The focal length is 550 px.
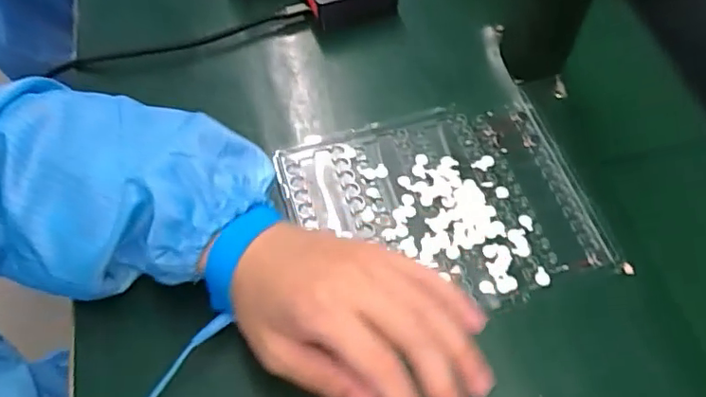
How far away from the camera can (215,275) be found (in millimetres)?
319

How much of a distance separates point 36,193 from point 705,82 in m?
0.87

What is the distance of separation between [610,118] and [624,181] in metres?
0.06

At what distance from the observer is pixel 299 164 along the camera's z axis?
1.388ft

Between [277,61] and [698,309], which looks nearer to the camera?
[698,309]

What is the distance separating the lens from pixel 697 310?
13.98 inches

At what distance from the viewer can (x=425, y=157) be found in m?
0.42

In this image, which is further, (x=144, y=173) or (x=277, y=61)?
(x=277, y=61)

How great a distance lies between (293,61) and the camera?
1.606ft

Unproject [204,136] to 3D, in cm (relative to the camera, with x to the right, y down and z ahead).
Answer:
(-8.8, -3.7, 34.4)

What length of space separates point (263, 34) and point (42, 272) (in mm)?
264

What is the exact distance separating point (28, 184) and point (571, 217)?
0.36 meters

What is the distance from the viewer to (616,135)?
0.44 metres

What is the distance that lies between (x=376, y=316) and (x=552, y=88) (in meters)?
0.29

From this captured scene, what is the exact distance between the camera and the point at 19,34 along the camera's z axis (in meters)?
0.92

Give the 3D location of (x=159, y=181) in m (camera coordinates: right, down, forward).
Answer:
(-0.103, -0.009, 0.311)

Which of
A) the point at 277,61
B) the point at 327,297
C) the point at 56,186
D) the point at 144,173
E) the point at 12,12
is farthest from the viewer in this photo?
the point at 12,12

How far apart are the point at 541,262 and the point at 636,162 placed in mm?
130

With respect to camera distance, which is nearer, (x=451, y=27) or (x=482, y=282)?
(x=482, y=282)

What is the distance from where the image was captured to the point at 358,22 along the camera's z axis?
51.2 cm

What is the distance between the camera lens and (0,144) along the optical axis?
0.36 metres

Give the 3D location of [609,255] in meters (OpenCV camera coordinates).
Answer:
(0.183, 0.041, 0.379)

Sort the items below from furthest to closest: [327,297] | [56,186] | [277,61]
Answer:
1. [277,61]
2. [56,186]
3. [327,297]
